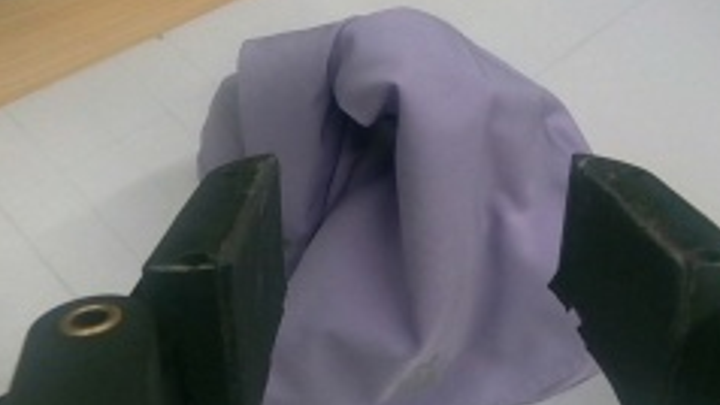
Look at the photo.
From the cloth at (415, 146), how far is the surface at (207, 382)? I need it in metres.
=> 0.115 m
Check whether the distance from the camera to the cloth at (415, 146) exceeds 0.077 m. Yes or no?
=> Yes
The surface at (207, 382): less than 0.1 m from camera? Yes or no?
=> Yes
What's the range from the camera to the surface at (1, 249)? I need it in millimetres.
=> 285 mm
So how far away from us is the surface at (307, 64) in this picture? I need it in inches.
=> 7.8 in
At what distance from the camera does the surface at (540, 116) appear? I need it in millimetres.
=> 209 mm
